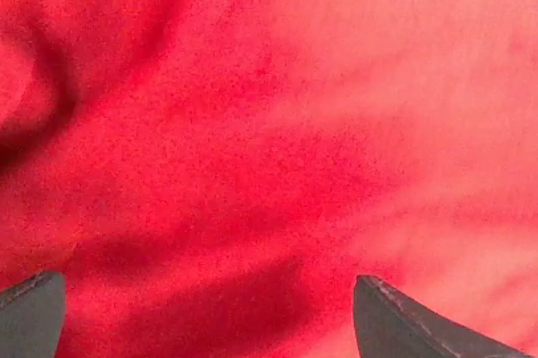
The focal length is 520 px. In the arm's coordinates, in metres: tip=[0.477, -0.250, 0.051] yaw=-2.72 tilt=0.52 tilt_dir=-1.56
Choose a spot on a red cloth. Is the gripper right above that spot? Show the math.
Red cloth: at (215, 112)
Spot straight below the gripper: (191, 246)
Offset right in the picture ≈ 0.008 m
Offset up in the picture ≈ 0.044 m
Picture right, in the arm's axes = (cos(yaw), sin(yaw)) = (cos(-2.72), sin(-2.72)) = (-0.912, -0.409)
Picture up, in the arm's axes = (-sin(yaw), cos(yaw)) = (0.409, -0.912)
Move = offset right * picture right + offset up * picture up = 0.008 * (-0.912, -0.409) + 0.044 * (0.409, -0.912) = (0.011, -0.043) m
Target = tip + move = (0.477, -0.250) + (0.011, -0.043) = (0.488, -0.293) m
Length of the move = sqrt(0.011^2 + (-0.043)^2) = 0.044 m
Lined up (within 0.02 m)? 0.044 >= 0.02, so no
